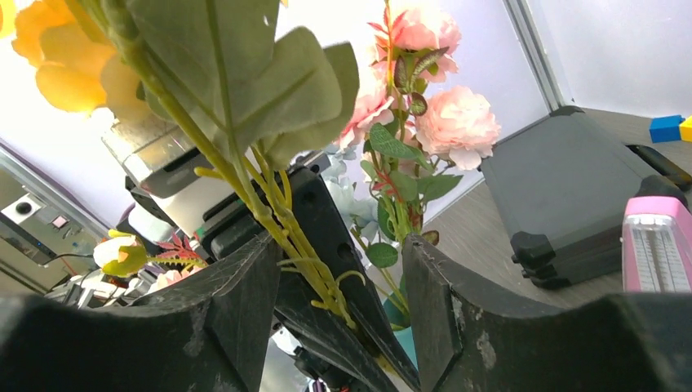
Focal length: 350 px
If the tall pink bloom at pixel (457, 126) tows the pink metronome behind it, which way is the pair heading in the image, right or left?
left

If the gripper's lateral error is its position minus the pink metronome's, with leftward positive in the camera view, is that error negative or positive?
positive

If a crop mistakenly cut the tall pink bloom out of the photo, which half was kept, left or right?
left

